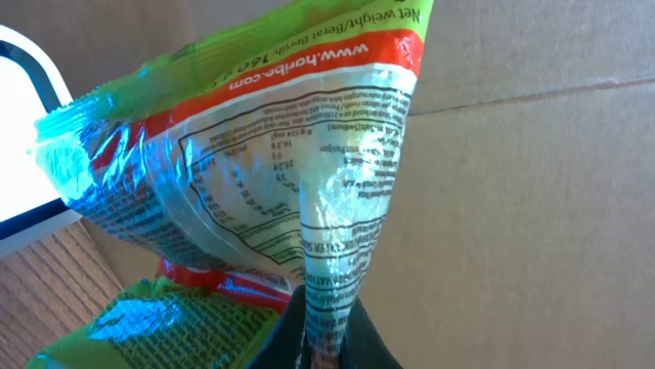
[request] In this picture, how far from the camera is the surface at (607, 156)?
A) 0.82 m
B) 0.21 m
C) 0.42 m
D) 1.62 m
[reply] B)
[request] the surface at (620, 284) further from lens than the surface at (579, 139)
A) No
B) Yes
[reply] B)
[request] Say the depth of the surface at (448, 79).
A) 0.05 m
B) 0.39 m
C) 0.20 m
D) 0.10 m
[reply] C)
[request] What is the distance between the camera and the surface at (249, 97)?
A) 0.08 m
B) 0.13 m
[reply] A)
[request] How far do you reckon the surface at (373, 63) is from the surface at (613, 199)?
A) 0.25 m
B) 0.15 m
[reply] A)
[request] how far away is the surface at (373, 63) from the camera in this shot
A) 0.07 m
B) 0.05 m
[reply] A)
